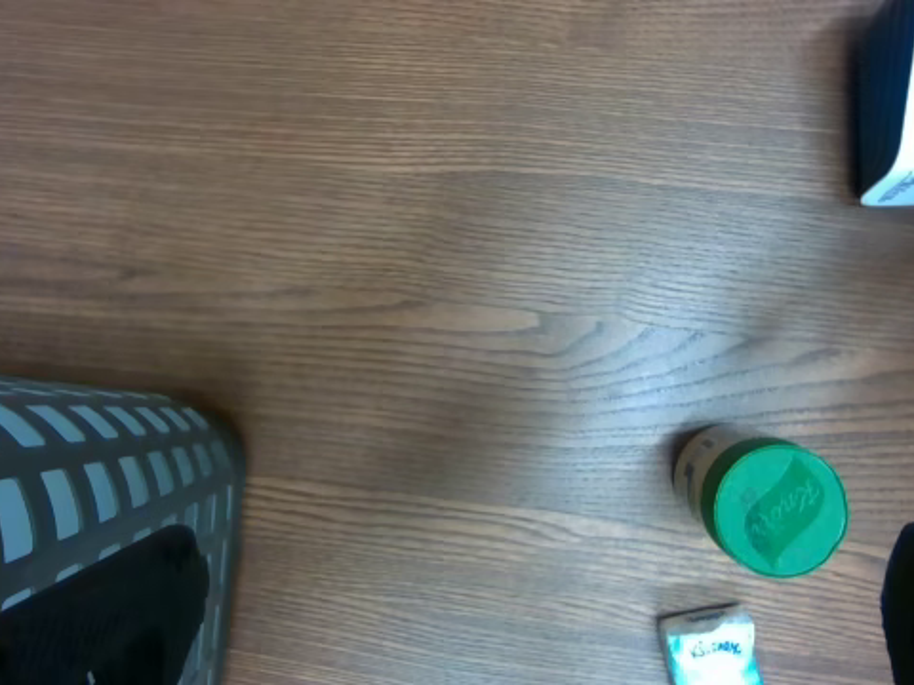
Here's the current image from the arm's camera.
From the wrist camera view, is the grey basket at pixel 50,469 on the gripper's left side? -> yes
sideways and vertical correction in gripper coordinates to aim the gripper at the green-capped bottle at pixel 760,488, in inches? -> right: 4.9 in and down: 4.8 in
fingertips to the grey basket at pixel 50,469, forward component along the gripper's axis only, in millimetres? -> 91 mm
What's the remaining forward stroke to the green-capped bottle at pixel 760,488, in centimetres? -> 16.7 cm
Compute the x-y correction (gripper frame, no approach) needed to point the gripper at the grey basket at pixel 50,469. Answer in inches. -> left: 5.9 in and down: 2.1 in
